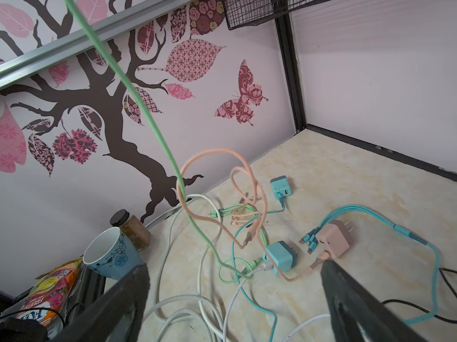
Before grasping the teal plug at (280, 252), should you move the gripper right?
Answer:
yes
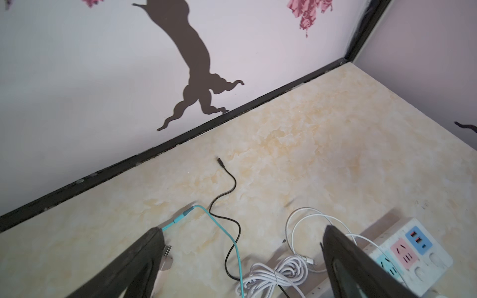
Before grasping the white power strip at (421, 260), should you move the gripper right?
Answer:
yes
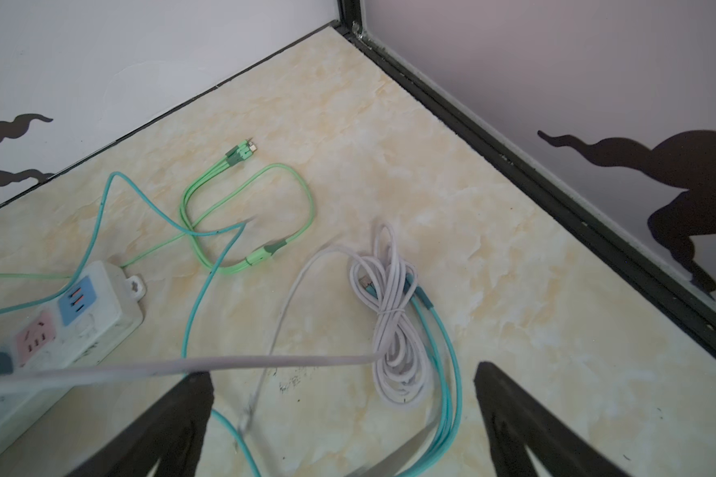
Before grasping the free pink socket, should you move the gripper right?
Answer:
no
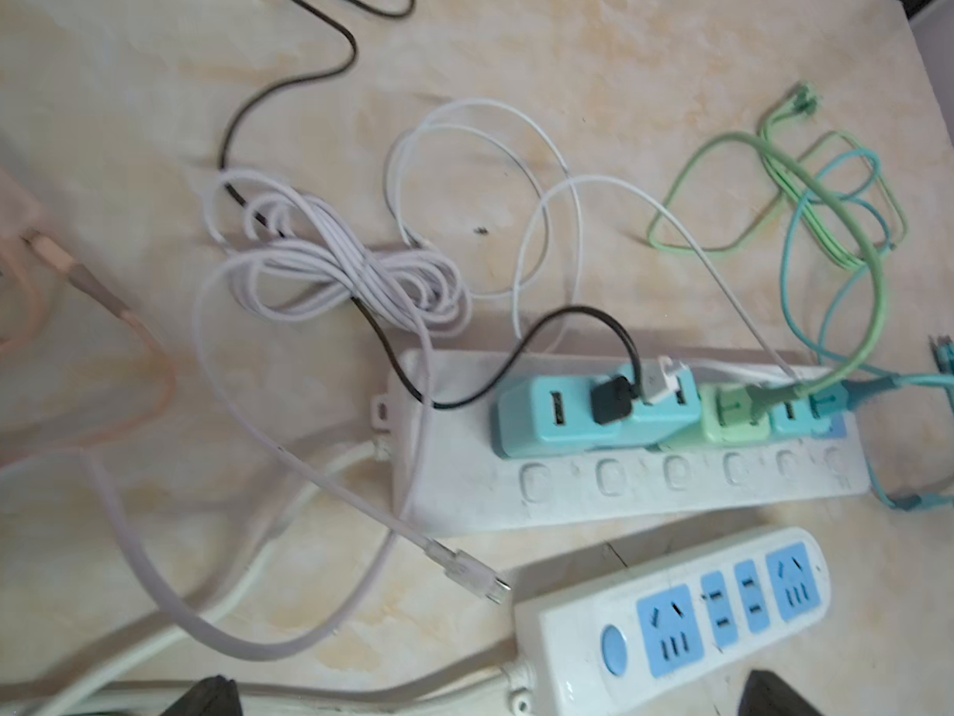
Before grasping the power strip at (638, 631), should you move the gripper right?
Answer:
yes
